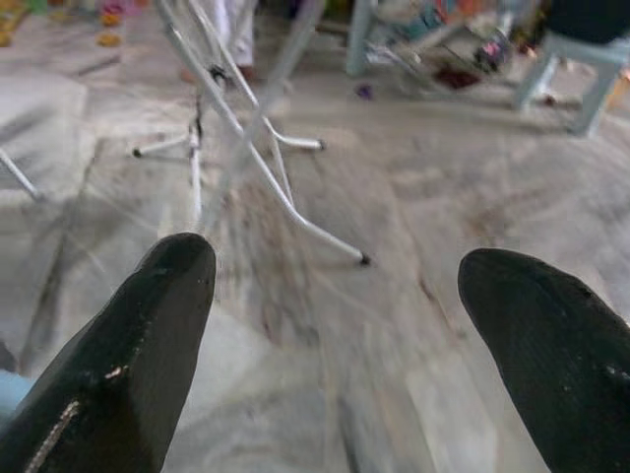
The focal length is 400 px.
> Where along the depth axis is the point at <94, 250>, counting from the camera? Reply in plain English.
The z-distance from the camera to the point at <94, 250> is 100.1 centimeters.
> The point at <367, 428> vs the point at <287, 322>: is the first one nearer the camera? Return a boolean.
true
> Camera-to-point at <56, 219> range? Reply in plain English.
The camera is separated from the point at <56, 219> by 105.9 centimeters.
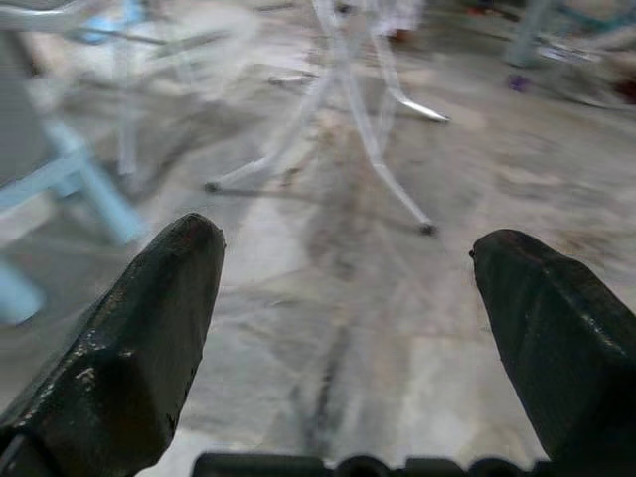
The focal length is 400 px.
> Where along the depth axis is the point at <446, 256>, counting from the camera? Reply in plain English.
The z-distance from the camera to the point at <446, 256> is 98.9 centimeters.
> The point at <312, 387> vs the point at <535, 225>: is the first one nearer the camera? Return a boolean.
true
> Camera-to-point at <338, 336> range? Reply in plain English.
The camera is separated from the point at <338, 336> by 86.1 centimeters.
